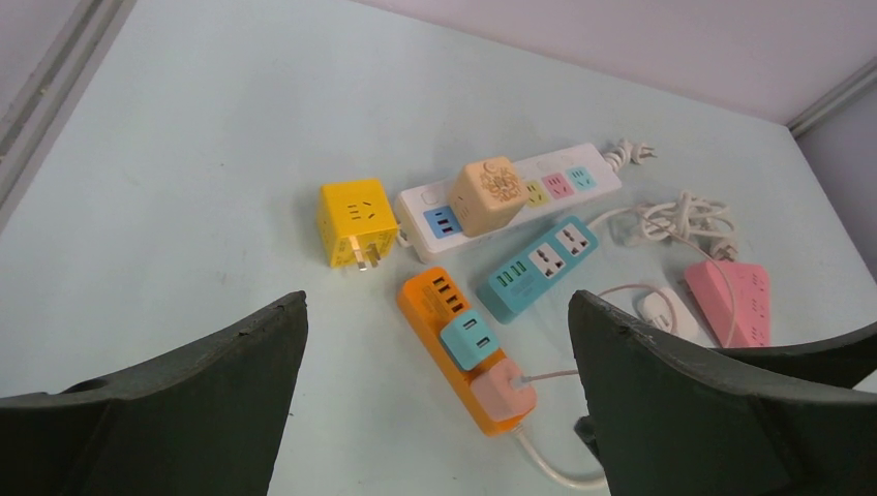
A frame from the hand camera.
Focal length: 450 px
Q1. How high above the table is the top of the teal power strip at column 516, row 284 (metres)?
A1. 0.031 m

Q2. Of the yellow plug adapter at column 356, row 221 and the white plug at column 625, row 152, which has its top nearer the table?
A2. The white plug

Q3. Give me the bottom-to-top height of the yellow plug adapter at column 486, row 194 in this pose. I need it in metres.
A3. 0.090 m

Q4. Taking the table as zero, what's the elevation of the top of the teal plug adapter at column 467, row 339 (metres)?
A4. 0.077 m

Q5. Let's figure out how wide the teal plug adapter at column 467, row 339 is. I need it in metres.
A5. 0.040 m

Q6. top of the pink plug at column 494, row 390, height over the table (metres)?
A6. 0.075 m

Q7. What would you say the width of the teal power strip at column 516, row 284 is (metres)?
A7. 0.046 m

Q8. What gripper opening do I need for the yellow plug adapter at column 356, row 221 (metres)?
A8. 0.070 m

